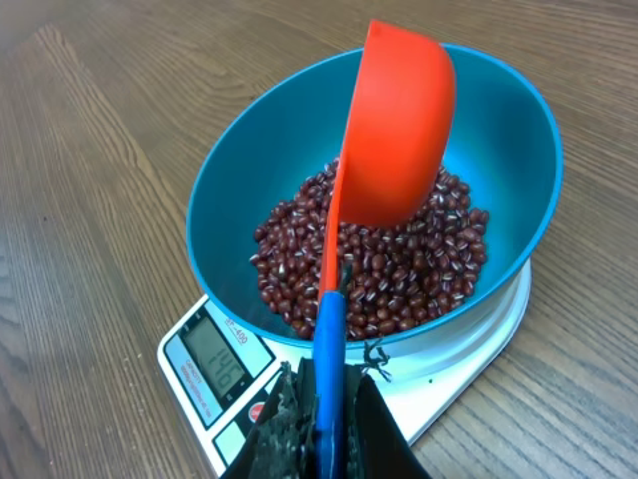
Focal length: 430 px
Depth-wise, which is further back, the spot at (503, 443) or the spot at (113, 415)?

The spot at (113, 415) is more distant.

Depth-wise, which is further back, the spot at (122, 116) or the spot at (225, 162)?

The spot at (122, 116) is more distant.

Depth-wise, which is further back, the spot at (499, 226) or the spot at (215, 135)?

The spot at (215, 135) is more distant.

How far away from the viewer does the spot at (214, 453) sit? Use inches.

Maybe 9.2 in.

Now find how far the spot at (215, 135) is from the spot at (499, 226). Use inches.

It's about 11.5 in.

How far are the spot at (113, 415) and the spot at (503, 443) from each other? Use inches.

About 9.3 in, straight-line.

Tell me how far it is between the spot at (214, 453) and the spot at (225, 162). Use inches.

Somewhere around 6.1 in.

